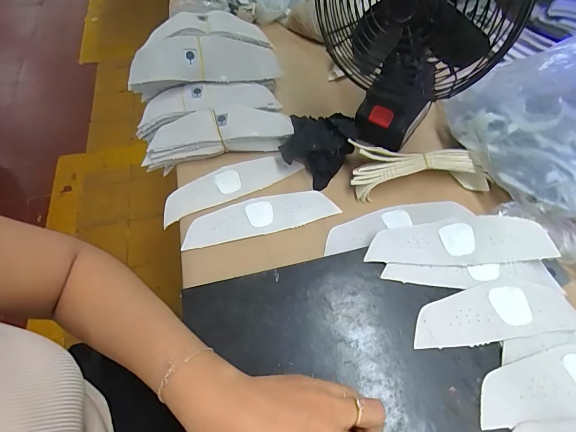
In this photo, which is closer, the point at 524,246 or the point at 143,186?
the point at 524,246

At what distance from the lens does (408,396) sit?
317mm

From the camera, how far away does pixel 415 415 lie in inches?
12.17

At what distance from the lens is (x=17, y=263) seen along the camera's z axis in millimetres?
260

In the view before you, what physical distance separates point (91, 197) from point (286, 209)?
1318 mm

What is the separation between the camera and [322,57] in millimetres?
610

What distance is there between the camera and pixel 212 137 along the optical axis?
474 millimetres

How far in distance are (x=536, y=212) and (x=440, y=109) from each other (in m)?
0.20

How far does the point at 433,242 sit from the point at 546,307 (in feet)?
0.39

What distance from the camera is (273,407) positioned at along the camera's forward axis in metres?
0.24

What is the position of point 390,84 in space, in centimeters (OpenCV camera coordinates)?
(12.8, -16.6, 44.2)

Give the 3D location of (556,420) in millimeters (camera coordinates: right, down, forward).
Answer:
(223, 169, 291)

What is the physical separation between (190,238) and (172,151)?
131mm

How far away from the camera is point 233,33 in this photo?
525 millimetres

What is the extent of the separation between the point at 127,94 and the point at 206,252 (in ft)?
4.70

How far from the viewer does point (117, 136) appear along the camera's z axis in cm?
159.8

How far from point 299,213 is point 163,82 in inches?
10.80

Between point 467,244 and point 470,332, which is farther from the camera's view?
point 467,244

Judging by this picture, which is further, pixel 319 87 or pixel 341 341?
pixel 319 87

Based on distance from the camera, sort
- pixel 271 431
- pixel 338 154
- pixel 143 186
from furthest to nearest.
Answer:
1. pixel 143 186
2. pixel 338 154
3. pixel 271 431

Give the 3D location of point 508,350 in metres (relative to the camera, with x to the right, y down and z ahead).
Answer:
(0.205, 0.125, 0.327)

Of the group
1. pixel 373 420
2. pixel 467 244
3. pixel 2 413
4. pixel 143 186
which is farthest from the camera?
pixel 143 186

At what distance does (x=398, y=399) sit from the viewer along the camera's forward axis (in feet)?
1.04
